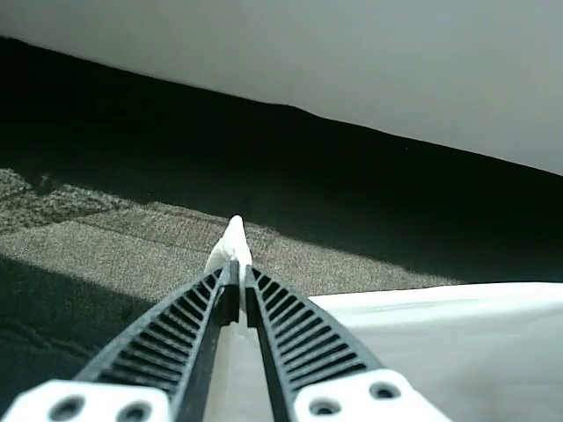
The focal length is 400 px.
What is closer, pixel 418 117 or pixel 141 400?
pixel 141 400

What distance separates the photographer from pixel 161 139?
442 millimetres

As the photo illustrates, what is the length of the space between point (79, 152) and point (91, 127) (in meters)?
0.035

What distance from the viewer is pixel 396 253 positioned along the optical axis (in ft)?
1.207

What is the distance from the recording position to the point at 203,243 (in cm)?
37.2

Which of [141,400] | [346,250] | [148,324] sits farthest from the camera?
[346,250]

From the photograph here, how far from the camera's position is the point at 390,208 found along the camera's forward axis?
1.287 ft

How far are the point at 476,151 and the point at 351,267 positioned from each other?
0.198 meters

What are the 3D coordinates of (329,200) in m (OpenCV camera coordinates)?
(0.057, -0.004, 0.399)

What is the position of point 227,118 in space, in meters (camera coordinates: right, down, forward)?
(-0.051, -0.098, 0.457)

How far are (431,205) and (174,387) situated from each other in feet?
1.186

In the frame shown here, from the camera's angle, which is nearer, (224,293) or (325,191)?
(224,293)

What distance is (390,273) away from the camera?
1.177 feet

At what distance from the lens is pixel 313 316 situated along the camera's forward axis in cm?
9.7

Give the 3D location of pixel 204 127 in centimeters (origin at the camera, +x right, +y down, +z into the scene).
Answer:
(-7.6, -8.7, 45.0)

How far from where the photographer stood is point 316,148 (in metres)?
0.434

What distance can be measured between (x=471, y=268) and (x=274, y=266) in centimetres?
17.7

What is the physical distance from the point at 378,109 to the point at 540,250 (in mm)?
203

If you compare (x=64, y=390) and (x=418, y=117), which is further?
(x=418, y=117)

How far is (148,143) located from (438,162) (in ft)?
1.024

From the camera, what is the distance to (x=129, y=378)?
3.04 inches

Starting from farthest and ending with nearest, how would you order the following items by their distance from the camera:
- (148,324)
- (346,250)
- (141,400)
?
1. (346,250)
2. (148,324)
3. (141,400)

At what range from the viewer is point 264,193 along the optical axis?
0.402 m
